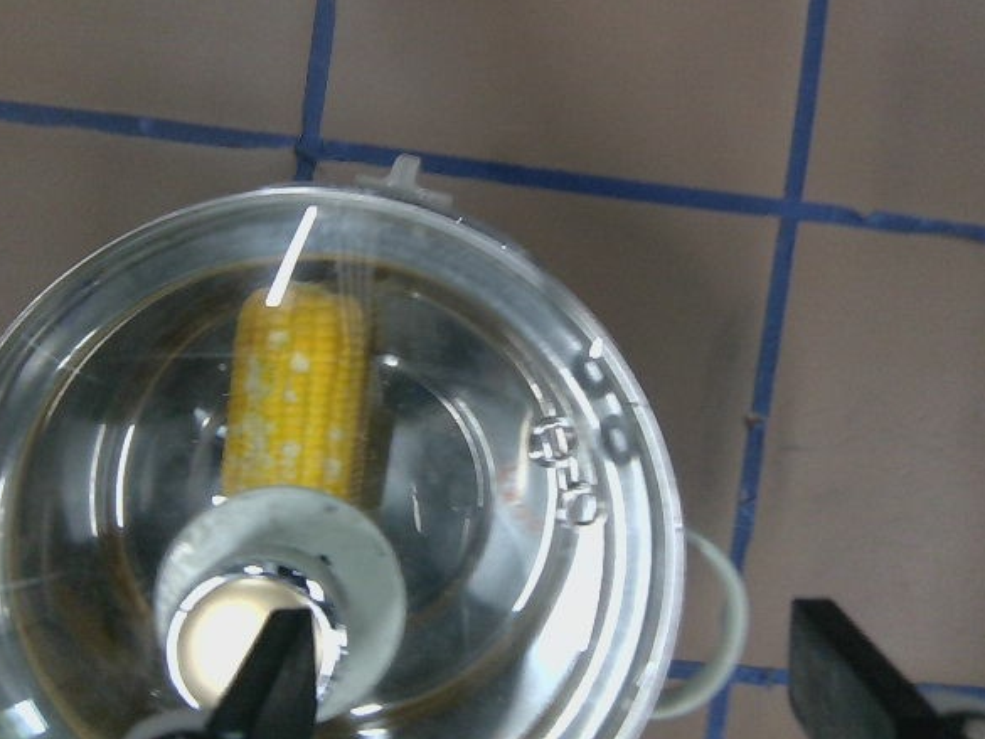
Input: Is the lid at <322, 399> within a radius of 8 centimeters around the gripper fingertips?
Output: no
